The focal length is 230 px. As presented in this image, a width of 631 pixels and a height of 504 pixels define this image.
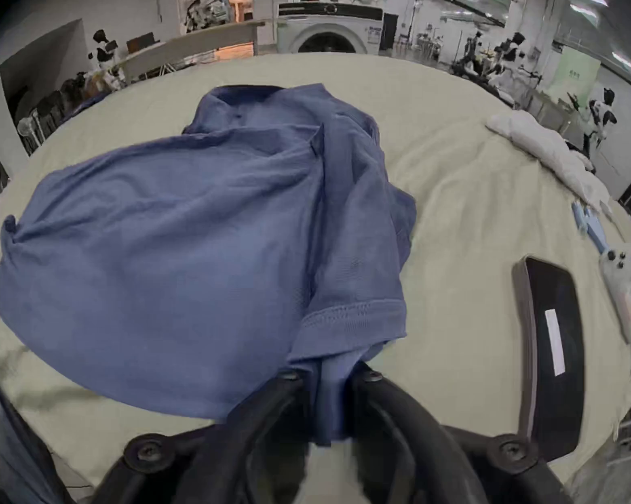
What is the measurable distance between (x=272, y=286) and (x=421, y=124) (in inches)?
11.28

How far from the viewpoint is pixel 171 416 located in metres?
0.089

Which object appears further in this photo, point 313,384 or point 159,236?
point 159,236

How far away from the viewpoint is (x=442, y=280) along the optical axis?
0.431 feet

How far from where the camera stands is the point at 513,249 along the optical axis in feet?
0.477

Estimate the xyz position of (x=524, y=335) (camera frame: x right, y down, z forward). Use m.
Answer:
(0.143, 0.057, 0.106)

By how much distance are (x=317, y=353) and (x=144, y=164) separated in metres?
0.217

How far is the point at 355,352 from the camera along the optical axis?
0.274ft

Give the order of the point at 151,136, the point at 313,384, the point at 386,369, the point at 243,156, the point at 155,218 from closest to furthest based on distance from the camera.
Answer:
the point at 313,384, the point at 386,369, the point at 155,218, the point at 243,156, the point at 151,136

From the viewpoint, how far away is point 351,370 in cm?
8.1

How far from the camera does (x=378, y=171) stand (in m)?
0.126

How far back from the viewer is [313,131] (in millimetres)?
165

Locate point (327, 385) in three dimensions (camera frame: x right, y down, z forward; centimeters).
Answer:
(0.4, 5.1, 7.8)

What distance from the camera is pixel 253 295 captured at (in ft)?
0.352

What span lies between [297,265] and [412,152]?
7.10 inches

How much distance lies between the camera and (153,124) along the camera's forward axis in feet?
0.934

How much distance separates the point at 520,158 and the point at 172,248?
1.457 ft

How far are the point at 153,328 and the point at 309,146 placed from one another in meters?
0.154

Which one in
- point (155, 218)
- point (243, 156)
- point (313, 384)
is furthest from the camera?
point (243, 156)

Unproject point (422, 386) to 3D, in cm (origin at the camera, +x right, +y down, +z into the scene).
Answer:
(5.5, 7.0, 9.7)

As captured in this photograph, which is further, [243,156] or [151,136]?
[151,136]

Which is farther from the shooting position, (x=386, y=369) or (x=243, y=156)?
(x=243, y=156)

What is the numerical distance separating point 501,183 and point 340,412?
0.890ft
